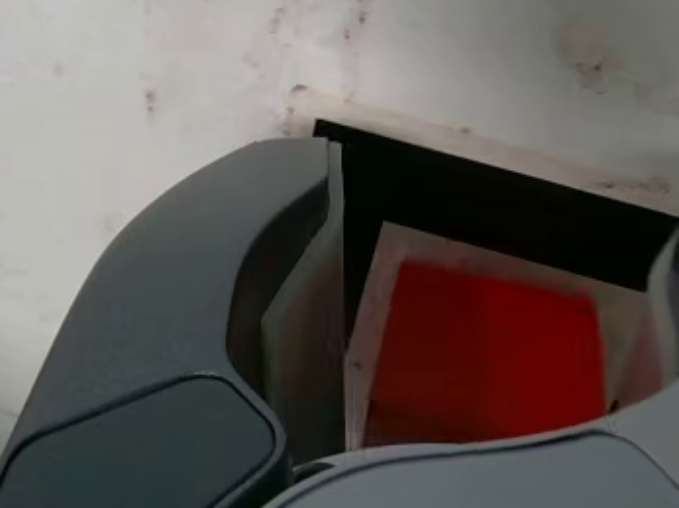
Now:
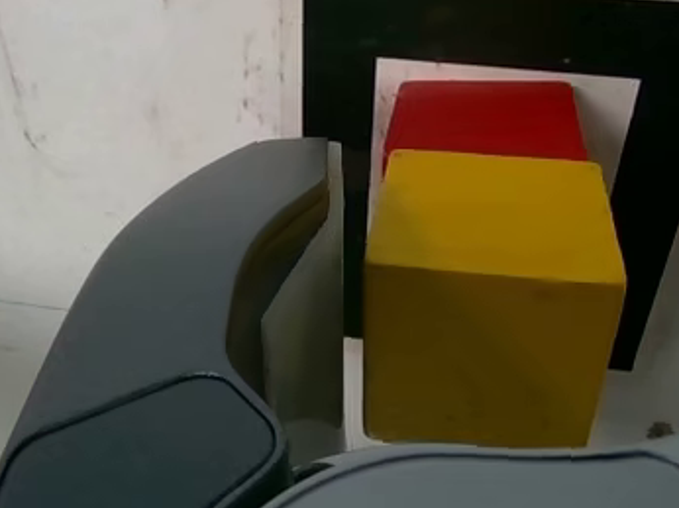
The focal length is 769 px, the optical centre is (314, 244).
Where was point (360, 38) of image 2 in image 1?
[368, 199]
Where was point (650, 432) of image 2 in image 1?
out of view
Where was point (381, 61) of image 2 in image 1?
[387, 225]
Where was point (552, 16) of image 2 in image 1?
[590, 219]
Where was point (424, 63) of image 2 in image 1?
[435, 237]
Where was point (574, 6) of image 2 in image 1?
[617, 214]
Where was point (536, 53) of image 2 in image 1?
[564, 252]
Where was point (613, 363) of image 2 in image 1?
out of view
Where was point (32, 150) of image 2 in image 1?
out of view
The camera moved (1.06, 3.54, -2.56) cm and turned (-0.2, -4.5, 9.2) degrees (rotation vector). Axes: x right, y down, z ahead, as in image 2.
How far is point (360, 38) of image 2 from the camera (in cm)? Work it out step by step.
Match in image 1: (368, 199)
Lens distortion: small
With the camera's turn undone = (368, 199) rotated by (0.2, 4.5, -9.2) degrees = (421, 183)
Parallax in y = 183 - 38 = 145 px
Pixels from centre = 183 - 244 = -61 px
Depth = (focal length · move down - pixels from centre · move ahead) / parallax = (769 · 3.54 - (-61) · (-2.56)) / 145 = (2722.26 - 156.16) / 145 = 2566.1 / 145 = 17.7 cm
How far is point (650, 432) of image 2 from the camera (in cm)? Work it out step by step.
Match in image 1: out of view, so can't triangulate
Estimated depth ≈ 23.0 cm
